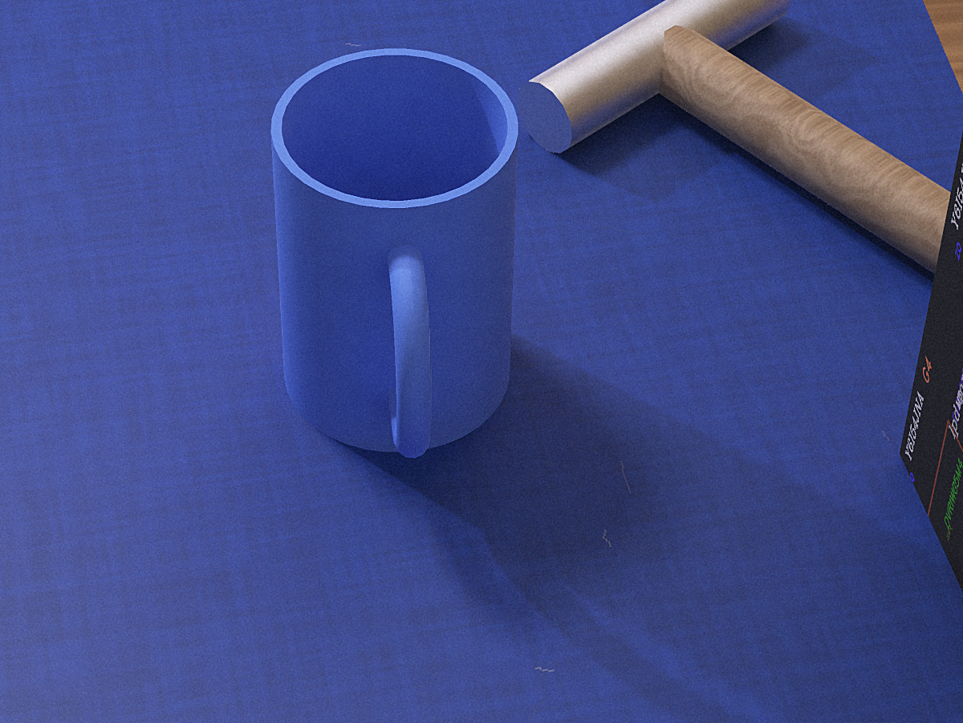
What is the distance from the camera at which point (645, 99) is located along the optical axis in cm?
87.9

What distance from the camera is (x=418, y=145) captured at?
0.77 metres

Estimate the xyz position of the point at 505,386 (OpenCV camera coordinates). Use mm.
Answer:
(7, 8, 787)

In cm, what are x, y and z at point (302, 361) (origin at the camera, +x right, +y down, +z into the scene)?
(-5.3, 0.0, 76.2)

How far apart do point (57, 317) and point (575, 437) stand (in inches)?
6.72

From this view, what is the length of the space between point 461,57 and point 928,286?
7.52 inches

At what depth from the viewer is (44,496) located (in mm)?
757

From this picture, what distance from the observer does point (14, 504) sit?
754mm

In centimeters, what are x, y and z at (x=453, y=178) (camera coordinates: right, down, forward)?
(-0.9, -5.6, 77.6)

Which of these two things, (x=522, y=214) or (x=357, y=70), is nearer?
(x=357, y=70)

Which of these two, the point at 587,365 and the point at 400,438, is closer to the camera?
the point at 400,438

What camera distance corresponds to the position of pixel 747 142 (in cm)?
85.8

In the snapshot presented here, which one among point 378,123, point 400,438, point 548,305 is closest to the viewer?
point 400,438

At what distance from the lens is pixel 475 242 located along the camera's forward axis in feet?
2.37

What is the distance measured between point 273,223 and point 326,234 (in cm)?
13.0

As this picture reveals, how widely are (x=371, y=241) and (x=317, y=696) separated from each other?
0.417ft

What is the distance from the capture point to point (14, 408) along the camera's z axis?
0.78 meters

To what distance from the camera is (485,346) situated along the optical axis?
2.484ft

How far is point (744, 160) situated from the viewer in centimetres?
87.0

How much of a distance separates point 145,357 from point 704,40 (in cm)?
22.6

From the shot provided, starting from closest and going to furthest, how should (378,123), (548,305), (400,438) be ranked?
(400,438) < (378,123) < (548,305)

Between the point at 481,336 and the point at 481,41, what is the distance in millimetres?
193
